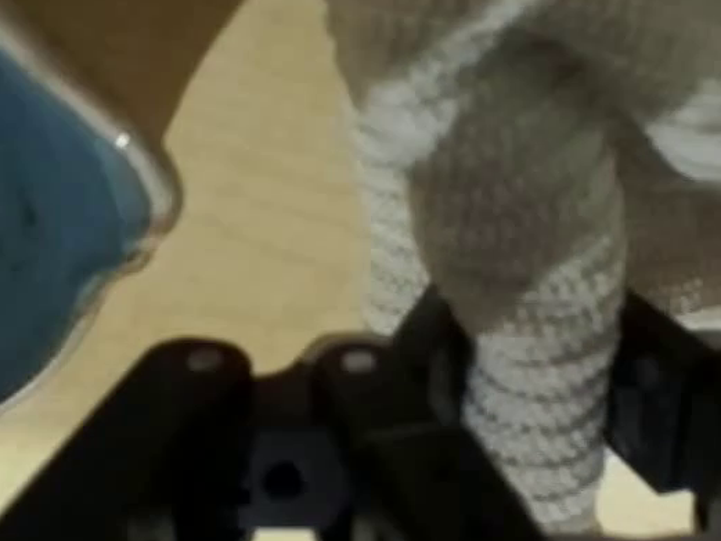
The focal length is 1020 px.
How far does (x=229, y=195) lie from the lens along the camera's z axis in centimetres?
21.9

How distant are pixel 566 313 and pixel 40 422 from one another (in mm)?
196

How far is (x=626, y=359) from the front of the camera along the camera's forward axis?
15.8 cm

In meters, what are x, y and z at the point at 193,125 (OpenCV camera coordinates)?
(-0.033, -0.029, 0.200)

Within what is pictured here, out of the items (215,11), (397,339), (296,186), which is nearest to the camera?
(397,339)

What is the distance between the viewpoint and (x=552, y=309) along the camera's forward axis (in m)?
0.143

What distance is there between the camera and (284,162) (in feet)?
0.693

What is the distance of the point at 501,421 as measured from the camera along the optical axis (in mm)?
150

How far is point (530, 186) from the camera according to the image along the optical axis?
0.139 metres

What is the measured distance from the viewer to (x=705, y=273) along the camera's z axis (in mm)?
183

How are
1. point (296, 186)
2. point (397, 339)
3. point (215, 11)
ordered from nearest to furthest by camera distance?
point (397, 339)
point (215, 11)
point (296, 186)

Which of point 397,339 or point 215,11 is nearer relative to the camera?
point 397,339

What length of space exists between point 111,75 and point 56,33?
0.014 metres

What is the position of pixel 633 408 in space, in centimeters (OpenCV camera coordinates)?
(4.2, 2.1, 15.8)

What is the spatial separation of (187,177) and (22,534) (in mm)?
125

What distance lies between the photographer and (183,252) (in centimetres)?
23.2

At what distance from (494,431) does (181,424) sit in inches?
2.18

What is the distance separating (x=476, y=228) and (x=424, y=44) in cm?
2.6

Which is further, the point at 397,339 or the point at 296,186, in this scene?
the point at 296,186

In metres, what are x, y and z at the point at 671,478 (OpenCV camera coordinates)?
(0.045, 0.030, 0.151)

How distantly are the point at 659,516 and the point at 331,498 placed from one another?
0.295 m

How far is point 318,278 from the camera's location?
0.810 feet
